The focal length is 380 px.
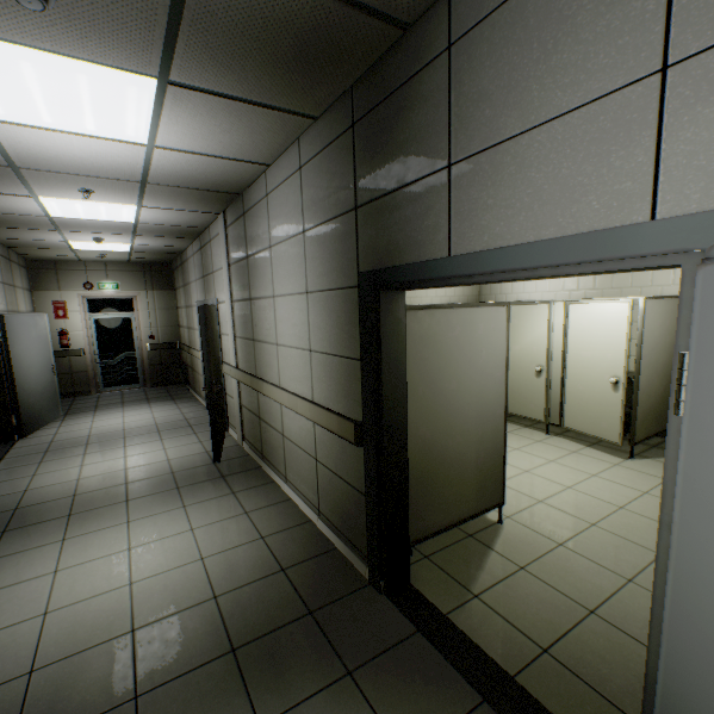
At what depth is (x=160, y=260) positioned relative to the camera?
9.62m

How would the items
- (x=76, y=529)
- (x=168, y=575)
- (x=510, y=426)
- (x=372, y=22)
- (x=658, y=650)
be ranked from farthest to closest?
1. (x=510, y=426)
2. (x=76, y=529)
3. (x=168, y=575)
4. (x=372, y=22)
5. (x=658, y=650)

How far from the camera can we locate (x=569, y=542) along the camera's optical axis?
3.10 m

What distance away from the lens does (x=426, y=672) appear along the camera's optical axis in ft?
6.68

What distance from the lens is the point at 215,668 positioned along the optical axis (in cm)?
210

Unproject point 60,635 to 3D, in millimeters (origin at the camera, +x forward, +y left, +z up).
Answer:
(2356, 1867, -1753)

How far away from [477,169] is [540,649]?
258 centimetres

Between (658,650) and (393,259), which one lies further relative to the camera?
(393,259)

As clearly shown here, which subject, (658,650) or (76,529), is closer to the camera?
(658,650)

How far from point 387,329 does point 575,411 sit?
4074mm

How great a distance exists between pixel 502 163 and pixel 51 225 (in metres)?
6.54

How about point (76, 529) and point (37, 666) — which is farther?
point (76, 529)

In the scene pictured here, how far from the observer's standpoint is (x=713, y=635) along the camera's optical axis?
972 mm

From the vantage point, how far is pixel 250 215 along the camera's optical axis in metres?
4.24

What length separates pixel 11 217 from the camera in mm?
5035

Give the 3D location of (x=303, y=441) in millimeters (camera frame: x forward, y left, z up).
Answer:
(3606, 513, -805)

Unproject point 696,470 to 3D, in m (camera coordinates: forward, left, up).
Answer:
(0.99, -0.88, -0.30)

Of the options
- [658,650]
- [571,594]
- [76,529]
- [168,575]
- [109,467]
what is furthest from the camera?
[109,467]

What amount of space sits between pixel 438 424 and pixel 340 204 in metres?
1.73

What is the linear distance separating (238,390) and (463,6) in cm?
479

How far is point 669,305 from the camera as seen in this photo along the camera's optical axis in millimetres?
4798

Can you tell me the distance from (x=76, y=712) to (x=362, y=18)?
12.0 ft

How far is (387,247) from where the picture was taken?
221cm
